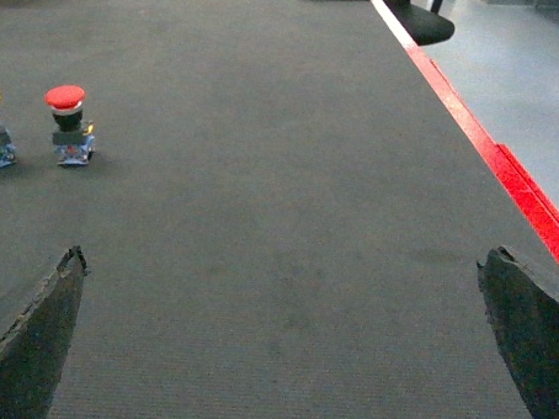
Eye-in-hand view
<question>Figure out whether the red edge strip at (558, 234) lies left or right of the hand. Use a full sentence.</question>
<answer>To grasp the red edge strip at (558, 234), the jaws have to slide right.</answer>
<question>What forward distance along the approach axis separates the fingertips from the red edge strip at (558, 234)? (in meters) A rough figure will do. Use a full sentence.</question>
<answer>Along where the gripper points, the separation between its tips and the red edge strip at (558, 234) is 0.27 meters.</answer>
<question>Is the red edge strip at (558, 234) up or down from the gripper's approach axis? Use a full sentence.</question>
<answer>To aim directly at the red edge strip at (558, 234), the end effector must shift, in its own frame, down.</answer>
